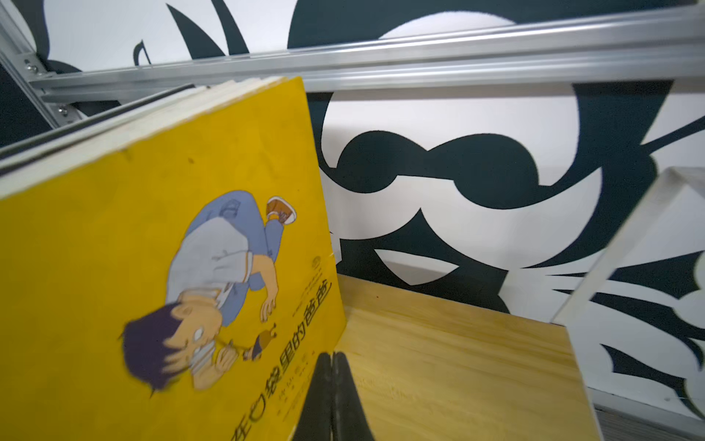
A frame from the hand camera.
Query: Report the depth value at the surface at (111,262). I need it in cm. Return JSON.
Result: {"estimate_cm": 8.1}
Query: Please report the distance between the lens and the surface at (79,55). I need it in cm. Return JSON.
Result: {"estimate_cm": 34.4}
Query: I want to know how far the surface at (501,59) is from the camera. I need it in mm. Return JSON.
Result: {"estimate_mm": 174}
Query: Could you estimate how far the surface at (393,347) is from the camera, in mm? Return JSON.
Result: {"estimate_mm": 227}
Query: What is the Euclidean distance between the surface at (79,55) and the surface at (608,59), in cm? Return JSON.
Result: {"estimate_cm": 57.5}
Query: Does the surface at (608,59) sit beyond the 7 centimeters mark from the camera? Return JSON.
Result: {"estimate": true}
